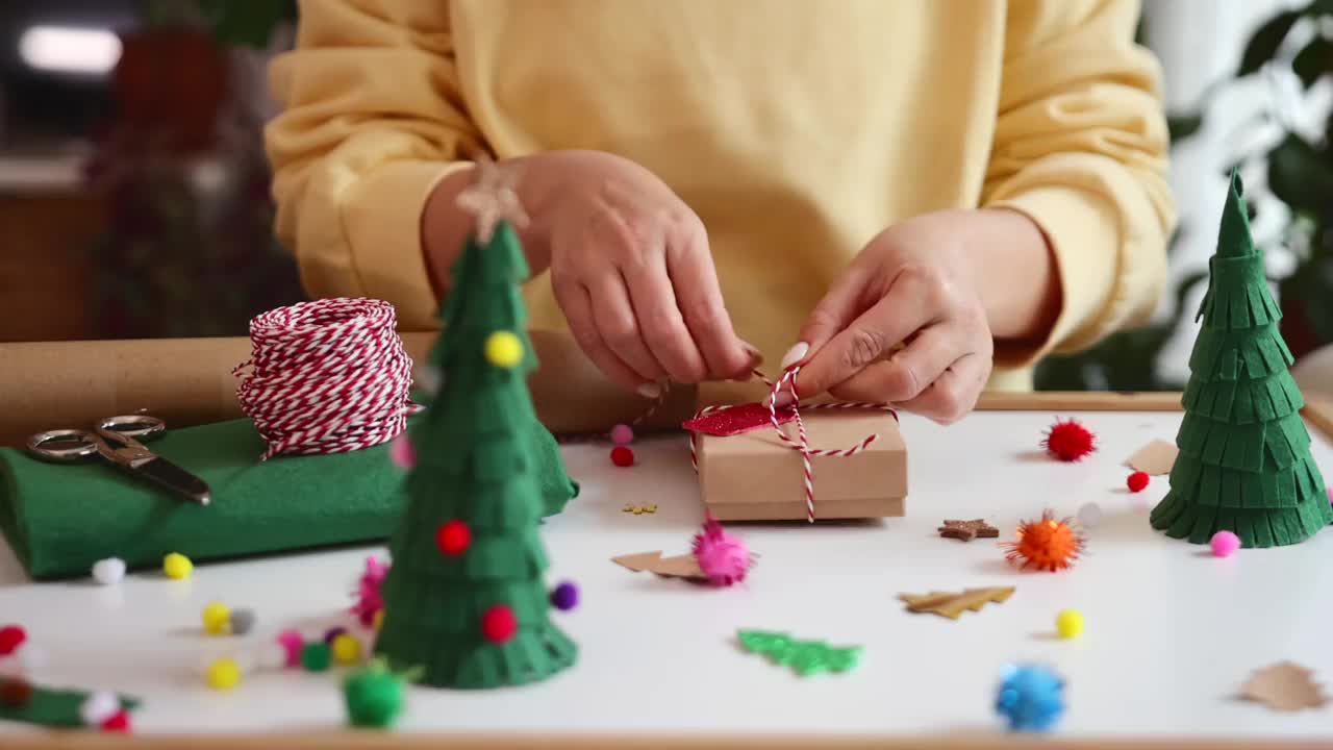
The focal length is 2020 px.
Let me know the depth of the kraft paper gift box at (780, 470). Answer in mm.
~882 mm

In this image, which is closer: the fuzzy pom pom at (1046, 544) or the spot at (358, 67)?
the fuzzy pom pom at (1046, 544)

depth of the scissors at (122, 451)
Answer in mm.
~872 mm

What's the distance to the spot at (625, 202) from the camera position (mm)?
~983 mm

